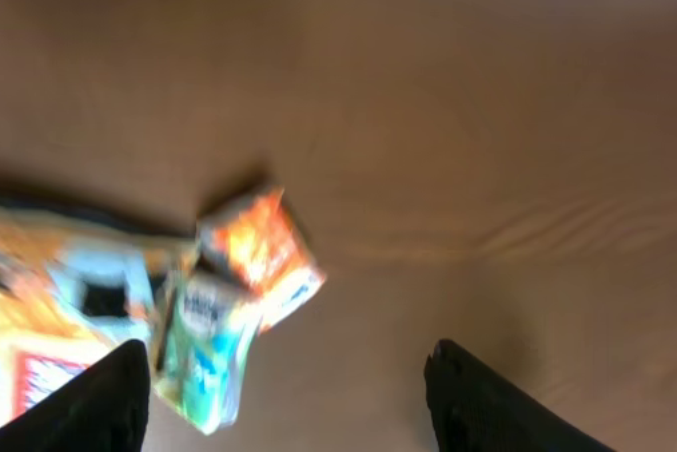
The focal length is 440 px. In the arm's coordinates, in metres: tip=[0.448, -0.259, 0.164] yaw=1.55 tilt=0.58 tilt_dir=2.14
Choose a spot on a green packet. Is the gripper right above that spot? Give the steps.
Green packet: pixel (215, 322)
Where the gripper would land: (145, 238)
Gap right in the image ~ 0.029 m
Gap up in the image ~ -0.043 m
Image right, in the arm's axes = (cos(yaw), sin(yaw)) = (cos(1.55), sin(1.55)) = (0.021, 1.000)
Image up, in the arm's axes = (-sin(yaw), cos(yaw)) = (-1.000, 0.021)
Move = gap right * image right + gap up * image up = 0.029 * (0.021, 1.000) + (-0.043) * (-1.000, 0.021) = (0.044, 0.028) m
Target = tip + move = (0.448, -0.259) + (0.044, 0.028) = (0.492, -0.231) m
Distance to move = sqrt(0.044**2 + 0.028**2) = 0.052 m
Lined up (within 0.02 m)? 0.052 >= 0.02, so no
